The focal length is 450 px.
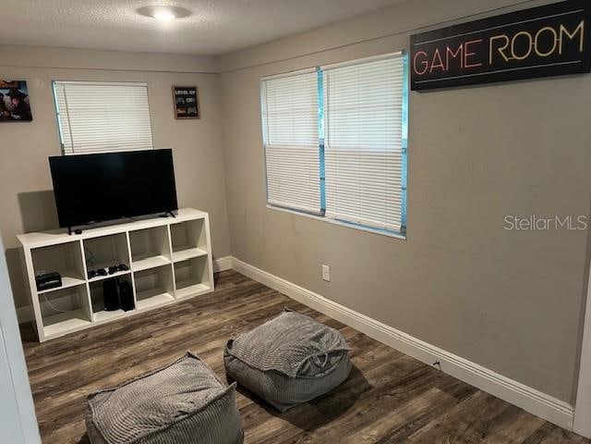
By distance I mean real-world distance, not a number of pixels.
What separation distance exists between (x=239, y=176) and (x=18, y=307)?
2253 millimetres

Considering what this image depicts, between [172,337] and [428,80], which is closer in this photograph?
[428,80]

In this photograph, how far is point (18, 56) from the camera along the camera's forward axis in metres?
3.48

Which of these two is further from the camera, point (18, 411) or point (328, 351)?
point (328, 351)

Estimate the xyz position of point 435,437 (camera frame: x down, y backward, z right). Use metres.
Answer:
(1.09, -2.26, 0.71)

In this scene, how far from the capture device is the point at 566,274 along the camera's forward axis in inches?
85.5

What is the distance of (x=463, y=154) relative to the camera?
2.51 m

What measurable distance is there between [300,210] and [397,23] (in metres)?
1.70

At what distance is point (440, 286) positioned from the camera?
277 centimetres

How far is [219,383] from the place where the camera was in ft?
7.76

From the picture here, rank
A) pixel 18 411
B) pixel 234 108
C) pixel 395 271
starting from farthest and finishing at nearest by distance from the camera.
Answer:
pixel 234 108 → pixel 395 271 → pixel 18 411

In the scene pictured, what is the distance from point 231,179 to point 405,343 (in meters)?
2.50

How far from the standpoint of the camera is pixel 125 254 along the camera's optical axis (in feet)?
12.8

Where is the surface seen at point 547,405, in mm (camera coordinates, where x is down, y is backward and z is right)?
(959, -2332, 1316)

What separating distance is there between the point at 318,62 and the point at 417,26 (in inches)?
36.5

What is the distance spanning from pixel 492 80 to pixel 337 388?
1922mm

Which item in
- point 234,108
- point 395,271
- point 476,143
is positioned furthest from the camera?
point 234,108

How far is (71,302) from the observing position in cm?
392

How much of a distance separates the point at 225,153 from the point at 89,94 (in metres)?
1.39

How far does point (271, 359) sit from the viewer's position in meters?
2.54

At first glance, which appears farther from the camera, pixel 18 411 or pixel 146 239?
pixel 146 239

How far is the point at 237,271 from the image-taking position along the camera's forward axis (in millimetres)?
4867

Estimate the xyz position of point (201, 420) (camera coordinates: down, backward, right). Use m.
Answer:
(0.92, -2.07, -0.44)
